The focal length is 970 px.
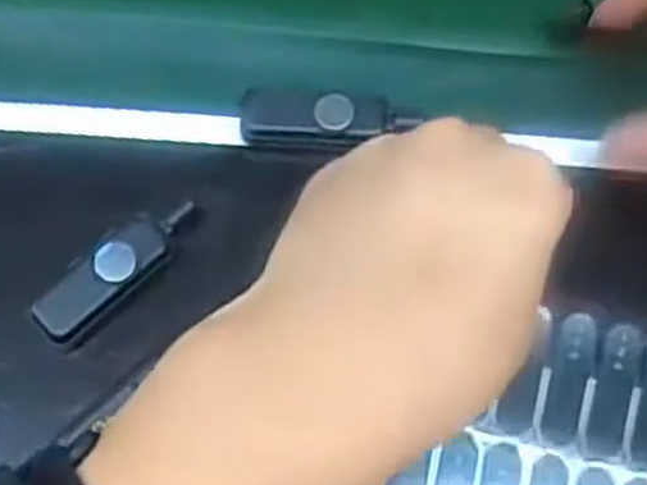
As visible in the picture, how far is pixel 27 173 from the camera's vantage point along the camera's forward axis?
0.299 m

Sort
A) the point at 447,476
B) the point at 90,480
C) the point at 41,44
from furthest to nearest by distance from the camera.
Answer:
the point at 41,44
the point at 447,476
the point at 90,480

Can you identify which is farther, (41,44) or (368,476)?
(41,44)

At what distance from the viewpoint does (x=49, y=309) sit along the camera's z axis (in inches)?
10.93

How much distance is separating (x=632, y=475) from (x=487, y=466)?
4.1 cm

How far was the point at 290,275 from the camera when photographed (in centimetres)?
20.7

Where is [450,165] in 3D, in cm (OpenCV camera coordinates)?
(2.9, -1.7, 22.0)

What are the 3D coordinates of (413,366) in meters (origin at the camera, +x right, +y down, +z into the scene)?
(0.018, 0.025, 0.199)

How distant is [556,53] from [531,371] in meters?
0.124

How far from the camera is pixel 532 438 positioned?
286 mm

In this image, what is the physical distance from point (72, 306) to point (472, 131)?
0.127 m

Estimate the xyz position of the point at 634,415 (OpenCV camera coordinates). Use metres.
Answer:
(0.090, 0.050, 0.289)

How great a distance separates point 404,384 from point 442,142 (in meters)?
0.060

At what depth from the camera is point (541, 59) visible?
0.345m

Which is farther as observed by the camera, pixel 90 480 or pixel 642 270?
pixel 642 270

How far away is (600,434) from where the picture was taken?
0.943 feet

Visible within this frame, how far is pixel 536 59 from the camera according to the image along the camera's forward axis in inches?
13.59

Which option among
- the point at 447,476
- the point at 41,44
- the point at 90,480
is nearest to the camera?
the point at 90,480

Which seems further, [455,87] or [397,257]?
[455,87]

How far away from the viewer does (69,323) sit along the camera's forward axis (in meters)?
0.277

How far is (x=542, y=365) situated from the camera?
288 mm

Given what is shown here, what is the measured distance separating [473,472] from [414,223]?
0.106 meters

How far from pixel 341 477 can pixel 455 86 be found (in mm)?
177
